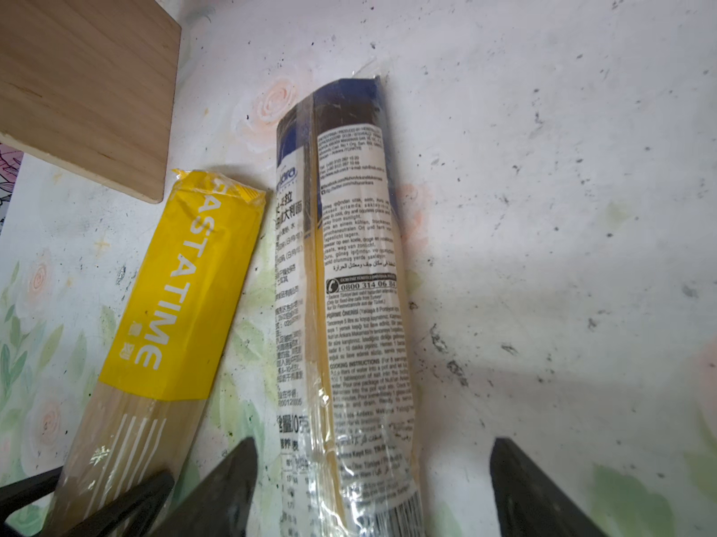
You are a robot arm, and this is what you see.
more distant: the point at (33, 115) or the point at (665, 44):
the point at (33, 115)
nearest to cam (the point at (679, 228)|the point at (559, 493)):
the point at (559, 493)
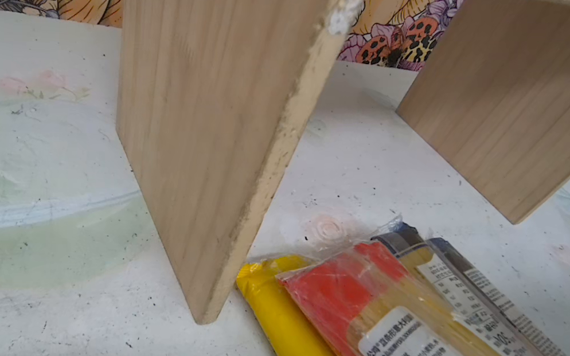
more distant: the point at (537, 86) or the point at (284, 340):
the point at (537, 86)
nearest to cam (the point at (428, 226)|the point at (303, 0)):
the point at (303, 0)
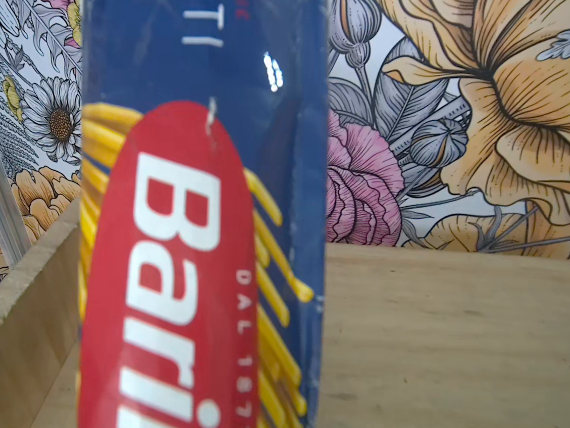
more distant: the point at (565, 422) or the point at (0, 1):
the point at (0, 1)
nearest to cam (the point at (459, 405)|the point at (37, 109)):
the point at (459, 405)
